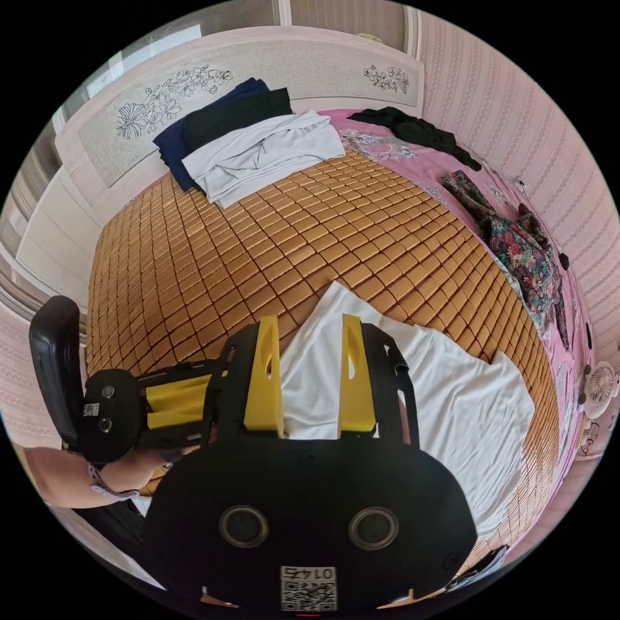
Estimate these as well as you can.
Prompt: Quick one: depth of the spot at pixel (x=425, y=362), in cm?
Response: 17.2 centimeters

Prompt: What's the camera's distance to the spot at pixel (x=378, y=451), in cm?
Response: 4.4 centimeters

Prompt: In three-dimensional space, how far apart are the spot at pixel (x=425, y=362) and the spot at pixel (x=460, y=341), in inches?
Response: 2.8 inches

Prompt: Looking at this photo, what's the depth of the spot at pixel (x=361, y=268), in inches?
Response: 8.7 inches

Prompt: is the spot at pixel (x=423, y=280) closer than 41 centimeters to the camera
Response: Yes

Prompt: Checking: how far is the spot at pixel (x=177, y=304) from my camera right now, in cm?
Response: 21.2 centimeters

